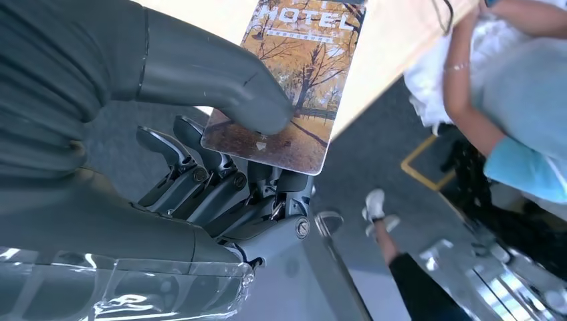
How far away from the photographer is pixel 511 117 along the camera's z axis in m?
0.71

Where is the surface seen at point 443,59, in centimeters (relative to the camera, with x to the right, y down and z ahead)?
(45.3, -29.4, 80.3)

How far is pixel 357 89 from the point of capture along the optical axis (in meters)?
0.54

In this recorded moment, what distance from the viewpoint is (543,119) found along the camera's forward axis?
0.65 m

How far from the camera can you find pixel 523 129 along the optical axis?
26.90 inches

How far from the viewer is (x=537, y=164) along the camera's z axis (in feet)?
2.17

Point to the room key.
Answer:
(289, 80)

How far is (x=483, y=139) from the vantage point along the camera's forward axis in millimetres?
766

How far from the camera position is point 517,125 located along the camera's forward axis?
0.70 metres

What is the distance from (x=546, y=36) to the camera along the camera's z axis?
764 mm

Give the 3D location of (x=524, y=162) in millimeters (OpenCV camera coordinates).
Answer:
(578, -4, 681)

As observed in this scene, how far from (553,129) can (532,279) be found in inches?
44.89
